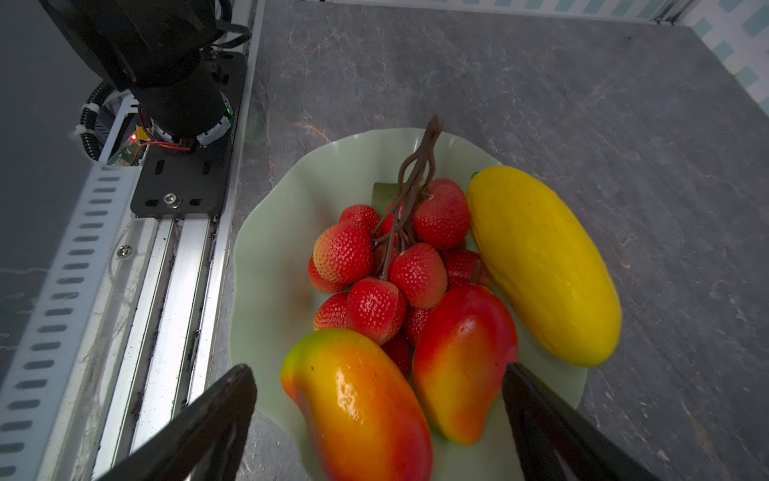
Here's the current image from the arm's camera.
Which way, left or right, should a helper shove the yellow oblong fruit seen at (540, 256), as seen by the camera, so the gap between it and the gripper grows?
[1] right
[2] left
1
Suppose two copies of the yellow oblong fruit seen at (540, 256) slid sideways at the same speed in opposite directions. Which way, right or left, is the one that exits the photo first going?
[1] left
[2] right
2
